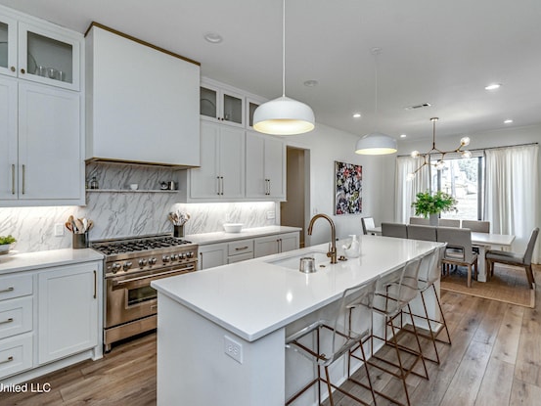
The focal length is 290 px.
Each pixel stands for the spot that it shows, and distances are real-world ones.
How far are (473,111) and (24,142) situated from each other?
5959 millimetres

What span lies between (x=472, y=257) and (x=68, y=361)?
5125 mm

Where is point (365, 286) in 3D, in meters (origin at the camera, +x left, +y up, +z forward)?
(-0.54, -0.47, 1.60)

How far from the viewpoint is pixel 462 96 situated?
4.02m

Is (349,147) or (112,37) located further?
(349,147)

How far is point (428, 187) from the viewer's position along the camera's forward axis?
278 inches

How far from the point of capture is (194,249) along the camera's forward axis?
10.3ft

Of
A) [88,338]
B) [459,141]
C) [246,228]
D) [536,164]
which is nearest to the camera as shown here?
[88,338]

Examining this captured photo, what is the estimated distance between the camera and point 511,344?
2672mm

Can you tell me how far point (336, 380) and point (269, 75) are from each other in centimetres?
319

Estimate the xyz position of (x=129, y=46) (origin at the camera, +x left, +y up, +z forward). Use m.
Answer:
(1.30, 1.46, 2.72)

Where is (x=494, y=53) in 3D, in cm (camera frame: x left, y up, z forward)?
(-225, 150, 280)

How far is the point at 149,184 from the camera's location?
3.46 metres

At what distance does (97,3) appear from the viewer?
224 centimetres

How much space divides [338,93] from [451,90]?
1.52m

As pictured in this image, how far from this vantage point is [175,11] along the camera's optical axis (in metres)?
2.31

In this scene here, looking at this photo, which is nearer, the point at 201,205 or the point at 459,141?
the point at 201,205

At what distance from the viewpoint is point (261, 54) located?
2.97 metres

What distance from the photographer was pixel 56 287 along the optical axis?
2.33 m

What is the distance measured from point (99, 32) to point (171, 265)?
2.20 metres

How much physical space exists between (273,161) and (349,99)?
4.80 feet

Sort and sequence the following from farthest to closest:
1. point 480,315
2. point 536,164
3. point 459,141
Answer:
point 459,141 > point 536,164 > point 480,315

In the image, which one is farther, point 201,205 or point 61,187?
point 201,205
